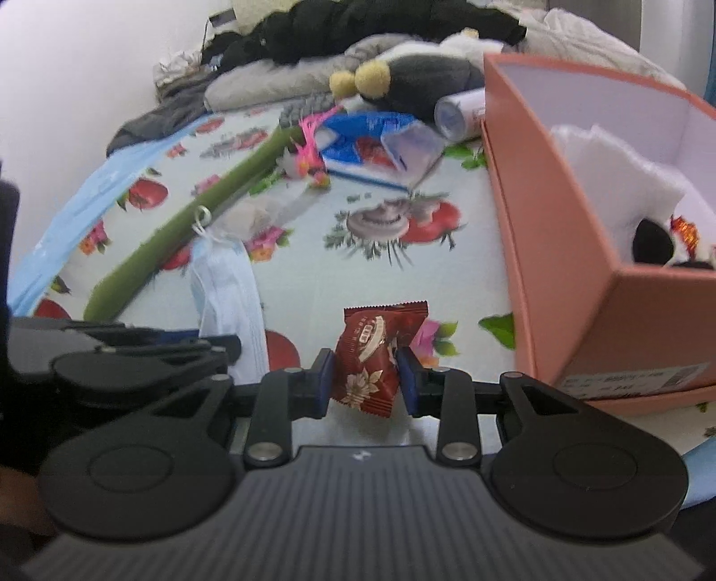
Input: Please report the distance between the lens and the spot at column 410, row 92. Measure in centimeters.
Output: It's 37 cm away.
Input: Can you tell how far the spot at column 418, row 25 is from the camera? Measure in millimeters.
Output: Somewhere near 503 mm.
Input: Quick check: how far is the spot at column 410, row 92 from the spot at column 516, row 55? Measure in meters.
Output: Roughly 0.14 m in a straight line.
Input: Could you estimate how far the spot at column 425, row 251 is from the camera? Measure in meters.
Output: Approximately 0.26 m.
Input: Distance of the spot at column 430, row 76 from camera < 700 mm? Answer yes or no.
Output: Yes.
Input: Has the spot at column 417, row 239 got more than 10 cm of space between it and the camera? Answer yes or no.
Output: Yes.
